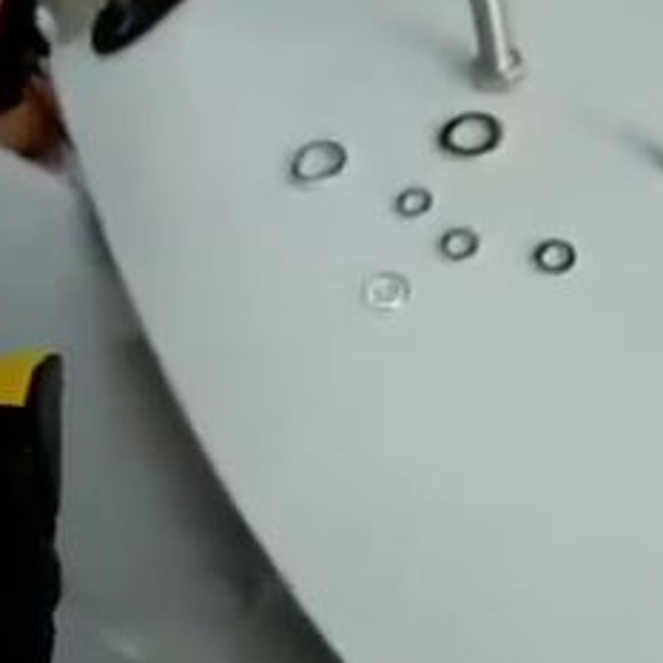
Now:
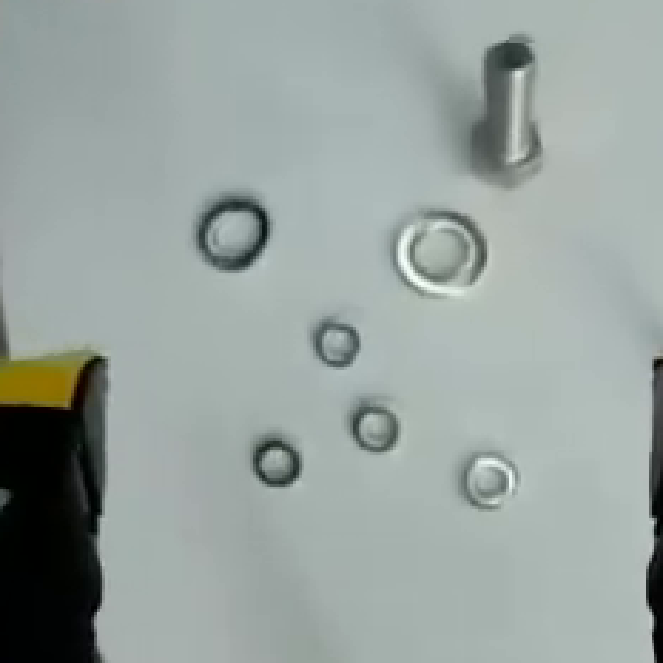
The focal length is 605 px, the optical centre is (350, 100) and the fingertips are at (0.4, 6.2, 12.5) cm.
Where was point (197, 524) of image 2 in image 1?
[326, 357]
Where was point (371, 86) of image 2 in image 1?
[395, 60]
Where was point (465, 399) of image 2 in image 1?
[517, 212]
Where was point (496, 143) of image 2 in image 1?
[491, 60]
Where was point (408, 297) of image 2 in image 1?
[457, 165]
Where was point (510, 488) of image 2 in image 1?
[570, 261]
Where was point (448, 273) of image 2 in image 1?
[481, 145]
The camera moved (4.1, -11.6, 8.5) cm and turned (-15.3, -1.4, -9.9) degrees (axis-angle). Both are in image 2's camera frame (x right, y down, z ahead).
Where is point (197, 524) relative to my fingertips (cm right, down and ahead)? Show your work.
Same point in image 1: (326, 357)
Lens distortion: too large to triangulate
Estimated depth ≈ 17.7 cm
Right of the camera ≈ -5.6 cm
Down from the camera ≈ 15.6 cm
Offset = (right, down, depth) - fingertips = (-5.6, 15.6, 17.7) - (0.4, 6.2, 12.5) = (-6.0, 9.4, 5.2) cm
Between the fingers? no
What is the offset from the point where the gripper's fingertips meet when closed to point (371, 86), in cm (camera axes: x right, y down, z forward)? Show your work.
Same point in image 1: (395, 60)
Lens distortion: small
With the camera's turn undone = (395, 60) rotated by (15.3, 1.4, 9.9) degrees = (434, -98)
Shift in y = -98 - 86 = -184 px
Pixels from centre = -98 - 100 = -198 px
Depth = (focal length × move down - pixels from centre × move ahead) / shift = (605 × (-11.6) - (-198) × 8.5) / (-184) = (-7018 - (-1683)) / (-184) = -5335 / (-184) = 29.0 cm
Right of the camera = (x - centre x) × depth / focal length = (371 - 350) × 29.0 / 605 = 1.0 cm
Down from the camera = (y - centre y) × depth / focal length = (86 - 100) × 29.0 / 605 = -0.7 cm
Offset = (right, down, depth) - fingertips = (1.0, -0.7, 29.0) - (0.4, 6.2, 12.5) = (0.6, -6.9, 16.5) cm
Between the fingers? no
